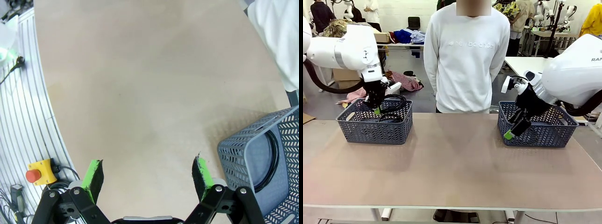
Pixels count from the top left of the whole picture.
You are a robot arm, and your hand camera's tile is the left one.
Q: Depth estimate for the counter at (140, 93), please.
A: Its depth is about 357 mm.
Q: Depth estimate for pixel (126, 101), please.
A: Its depth is about 354 mm.
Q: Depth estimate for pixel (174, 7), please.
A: Its depth is about 381 mm.
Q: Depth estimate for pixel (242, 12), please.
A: Its depth is about 396 mm.
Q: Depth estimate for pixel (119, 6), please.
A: Its depth is about 372 mm.
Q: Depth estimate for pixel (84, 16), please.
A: Its depth is about 364 mm.
